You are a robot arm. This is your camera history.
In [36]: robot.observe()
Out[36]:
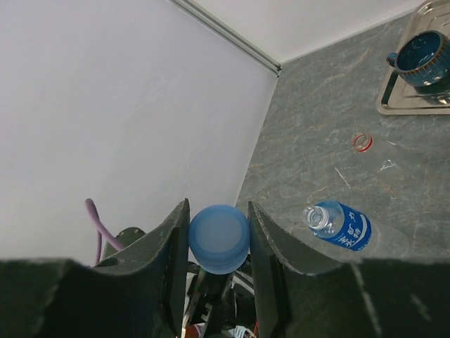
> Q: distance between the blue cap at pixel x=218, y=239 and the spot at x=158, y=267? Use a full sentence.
The spot at x=158, y=267 lies at a distance from the blue cap at pixel x=218, y=239 of about 6.1 cm.
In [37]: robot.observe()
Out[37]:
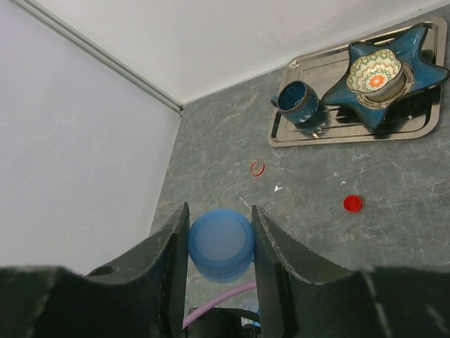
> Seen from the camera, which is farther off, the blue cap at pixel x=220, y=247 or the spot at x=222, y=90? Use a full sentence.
Given the blue cap at pixel x=220, y=247 and the spot at x=222, y=90, the farther one from the lens is the spot at x=222, y=90.
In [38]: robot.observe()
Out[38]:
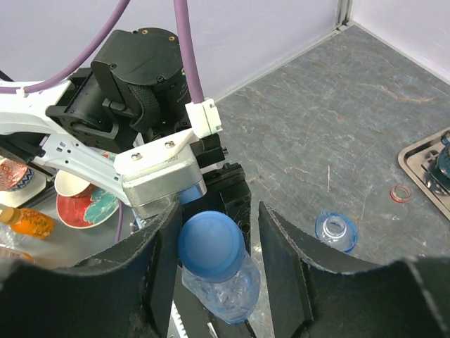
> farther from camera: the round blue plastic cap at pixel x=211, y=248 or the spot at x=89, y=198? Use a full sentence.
In terms of distance to the camera, between the round blue plastic cap at pixel x=211, y=248 and the spot at x=89, y=198 the larger belongs to the spot at x=89, y=198.
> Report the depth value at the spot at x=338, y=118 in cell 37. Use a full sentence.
From the lens, the spot at x=338, y=118 in cell 37 is about 61.6 cm away.
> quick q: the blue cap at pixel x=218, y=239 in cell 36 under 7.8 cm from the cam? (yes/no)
No.
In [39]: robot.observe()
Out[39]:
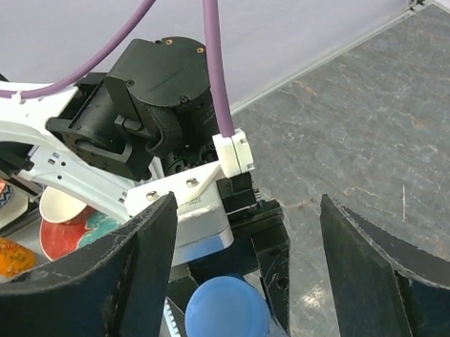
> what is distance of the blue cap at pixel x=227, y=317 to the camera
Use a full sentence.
The blue cap at pixel x=227, y=317 has a depth from the camera of 15.0 cm.
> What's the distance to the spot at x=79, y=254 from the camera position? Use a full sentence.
The spot at x=79, y=254 has a depth from the camera of 9.3 cm.
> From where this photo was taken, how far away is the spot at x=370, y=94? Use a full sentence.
The distance between the camera and the spot at x=370, y=94 comes out to 75.6 cm.
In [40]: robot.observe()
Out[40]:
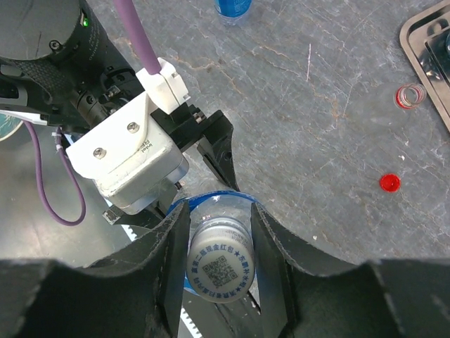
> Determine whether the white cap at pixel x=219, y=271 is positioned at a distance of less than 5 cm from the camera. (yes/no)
No.
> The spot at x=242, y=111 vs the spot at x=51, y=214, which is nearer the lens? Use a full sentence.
Comparing the spot at x=242, y=111 and the spot at x=51, y=214, the smaller distance from the camera belongs to the spot at x=51, y=214.
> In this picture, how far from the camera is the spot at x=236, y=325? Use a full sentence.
Along the camera's viewing axis, the spot at x=236, y=325 is 49.1 cm out.
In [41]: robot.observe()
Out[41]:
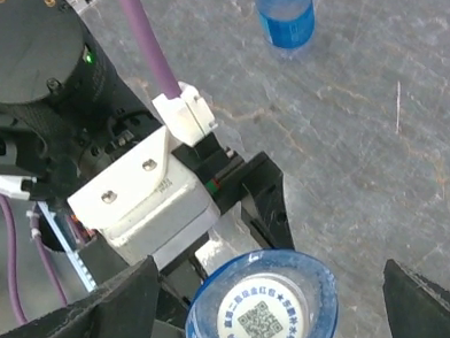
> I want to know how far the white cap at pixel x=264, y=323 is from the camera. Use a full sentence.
The camera is separated from the white cap at pixel x=264, y=323 by 14.0 cm.
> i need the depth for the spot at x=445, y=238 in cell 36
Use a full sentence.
The depth of the spot at x=445, y=238 in cell 36 is 40.6 cm.
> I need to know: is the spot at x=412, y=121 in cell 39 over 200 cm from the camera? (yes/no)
No.
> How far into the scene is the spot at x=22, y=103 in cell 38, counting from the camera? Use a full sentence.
The spot at x=22, y=103 in cell 38 has a depth from the camera of 30.6 cm.
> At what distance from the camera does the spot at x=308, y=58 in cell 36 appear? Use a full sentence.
Looking through the camera, the spot at x=308, y=58 in cell 36 is about 85.6 cm away.
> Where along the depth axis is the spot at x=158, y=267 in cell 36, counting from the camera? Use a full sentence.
The spot at x=158, y=267 in cell 36 has a depth from the camera of 7.2 cm.
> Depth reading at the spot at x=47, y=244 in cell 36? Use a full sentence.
Seen from the camera, the spot at x=47, y=244 in cell 36 lies at a depth of 72.0 cm.
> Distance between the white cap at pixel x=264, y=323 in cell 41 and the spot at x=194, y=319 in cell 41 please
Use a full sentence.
Measured point to point, the white cap at pixel x=264, y=323 in cell 41 and the spot at x=194, y=319 in cell 41 are 5.4 cm apart.
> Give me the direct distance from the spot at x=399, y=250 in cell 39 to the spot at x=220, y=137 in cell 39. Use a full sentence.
As the crow flies, the spot at x=399, y=250 in cell 39 to the spot at x=220, y=137 in cell 39 is 10.5 cm.
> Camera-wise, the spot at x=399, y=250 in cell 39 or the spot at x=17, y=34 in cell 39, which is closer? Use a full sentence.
Of the spot at x=17, y=34 in cell 39 and the spot at x=399, y=250 in cell 39, the one nearer the lens is the spot at x=399, y=250 in cell 39.
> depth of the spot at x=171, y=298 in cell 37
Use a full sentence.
Measured from the camera, the spot at x=171, y=298 in cell 37 is 8.8 cm away.
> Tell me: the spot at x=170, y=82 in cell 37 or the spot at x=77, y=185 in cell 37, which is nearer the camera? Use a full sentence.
Of the two, the spot at x=170, y=82 in cell 37 and the spot at x=77, y=185 in cell 37, the one nearest the camera is the spot at x=77, y=185 in cell 37.
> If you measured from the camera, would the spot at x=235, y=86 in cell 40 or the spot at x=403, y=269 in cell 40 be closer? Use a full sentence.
Checking the spot at x=235, y=86 in cell 40 against the spot at x=403, y=269 in cell 40, the one with less depth is the spot at x=403, y=269 in cell 40.
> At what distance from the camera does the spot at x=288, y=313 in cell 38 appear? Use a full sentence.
The spot at x=288, y=313 in cell 38 is at a depth of 8.3 cm.
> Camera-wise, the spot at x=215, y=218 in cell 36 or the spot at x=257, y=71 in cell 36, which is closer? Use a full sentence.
Of the spot at x=215, y=218 in cell 36 and the spot at x=257, y=71 in cell 36, the shallower in depth is the spot at x=215, y=218 in cell 36.
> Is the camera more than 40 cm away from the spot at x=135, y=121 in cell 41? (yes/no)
No.
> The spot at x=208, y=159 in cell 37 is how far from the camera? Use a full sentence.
The spot at x=208, y=159 in cell 37 sits 86.0 cm from the camera.
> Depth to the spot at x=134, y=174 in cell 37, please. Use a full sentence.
From where the picture was taken, the spot at x=134, y=174 in cell 37 is about 98.5 cm away.
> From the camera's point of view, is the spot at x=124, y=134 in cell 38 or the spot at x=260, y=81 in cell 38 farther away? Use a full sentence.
Between the spot at x=260, y=81 in cell 38 and the spot at x=124, y=134 in cell 38, the greater distance from the camera belongs to the spot at x=260, y=81 in cell 38.
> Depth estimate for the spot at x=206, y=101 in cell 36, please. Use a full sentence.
The spot at x=206, y=101 in cell 36 appears at a camera distance of 91.8 cm.
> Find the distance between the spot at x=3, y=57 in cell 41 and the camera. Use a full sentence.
As far as I can tell, the spot at x=3, y=57 in cell 41 is 20.8 cm from the camera.
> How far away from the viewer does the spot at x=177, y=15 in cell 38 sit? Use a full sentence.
The picture puts the spot at x=177, y=15 in cell 38 at a depth of 13.9 cm.
